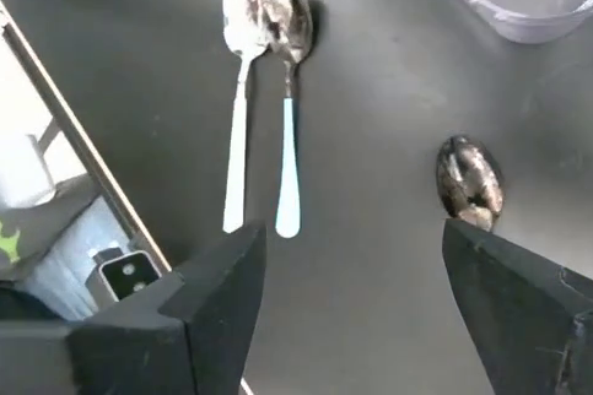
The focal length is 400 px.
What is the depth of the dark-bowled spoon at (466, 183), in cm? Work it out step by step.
True size ≈ 3.6 cm
Endpoints: (436, 183), (501, 183)
Apparent size = 501 − 436 = 65 px
Depth = focal length × true size ÷ apparent size = 400 × 3.6 ÷ 65 = 22.2 cm
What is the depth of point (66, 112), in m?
0.383
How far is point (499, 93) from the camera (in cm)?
22.3
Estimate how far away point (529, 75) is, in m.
0.214
